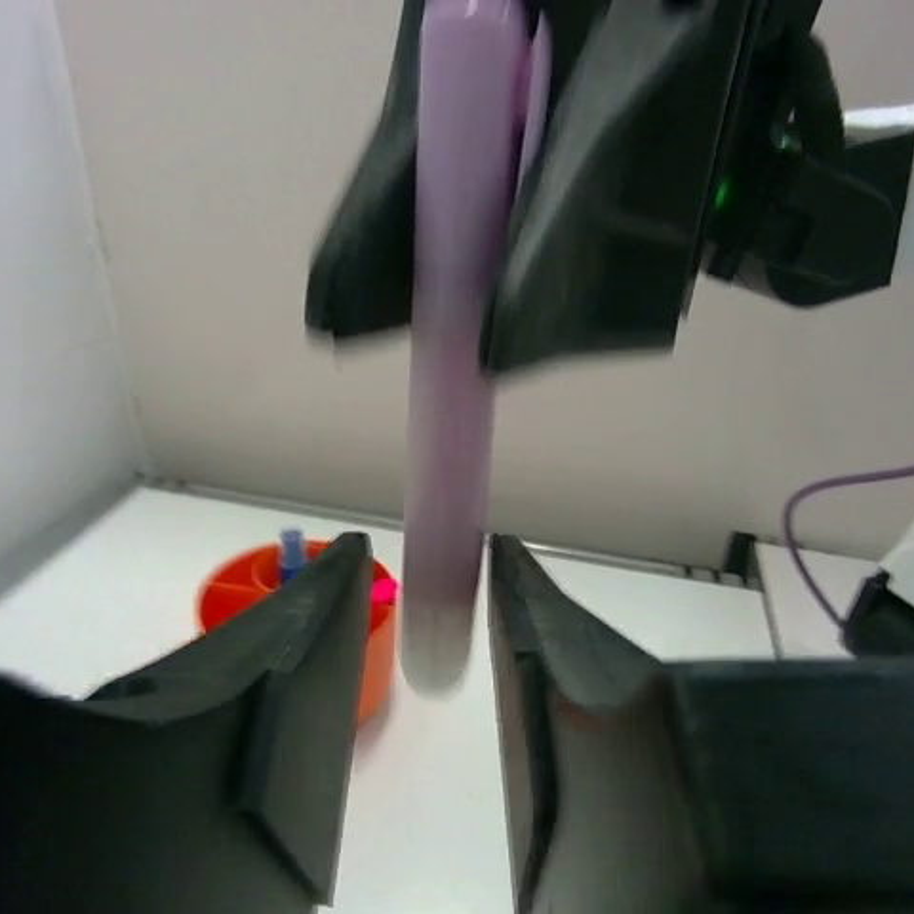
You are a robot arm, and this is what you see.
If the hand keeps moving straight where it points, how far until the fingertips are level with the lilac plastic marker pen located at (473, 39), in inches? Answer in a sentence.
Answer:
The lilac plastic marker pen located at (473, 39) lies ahead of the gripper tips, along the gripper axis, by 1.0 in.
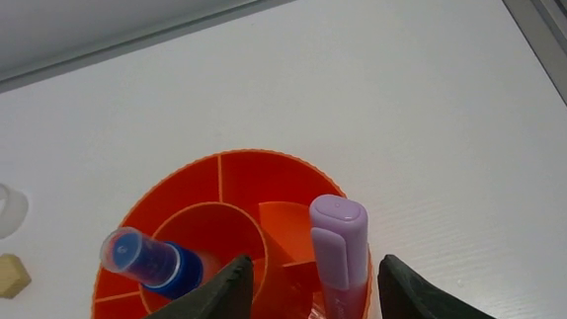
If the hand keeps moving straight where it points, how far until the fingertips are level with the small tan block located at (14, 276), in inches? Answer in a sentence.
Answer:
The small tan block located at (14, 276) lies ahead of the gripper tips, along the gripper axis, by 3.4 in.
